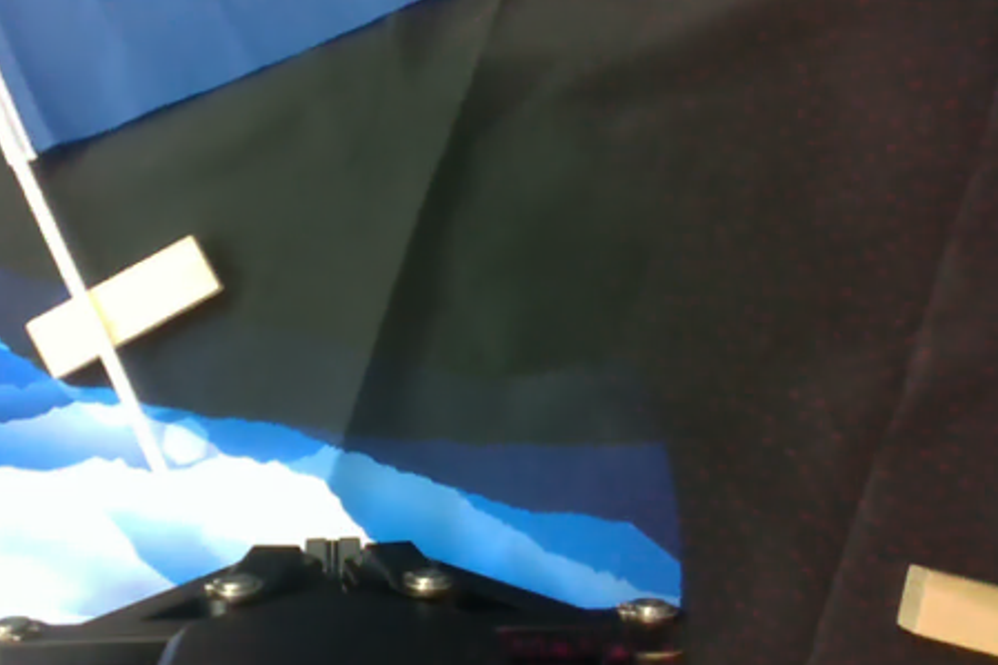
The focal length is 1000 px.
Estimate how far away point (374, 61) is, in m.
0.417
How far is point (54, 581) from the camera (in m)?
0.406
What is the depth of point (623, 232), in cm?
41.2
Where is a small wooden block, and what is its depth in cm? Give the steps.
Pixel: (170, 283)
Edge pixels: (38, 353), (207, 262)
Size in the image = sqrt((207 - 38)^2 + (353 - 262)^2) = 192 px
Physical size ≈ 7.5 cm
Depth = focal length * physical size / size in the image = 1000 * 7.5 / 192 = 39.1 cm
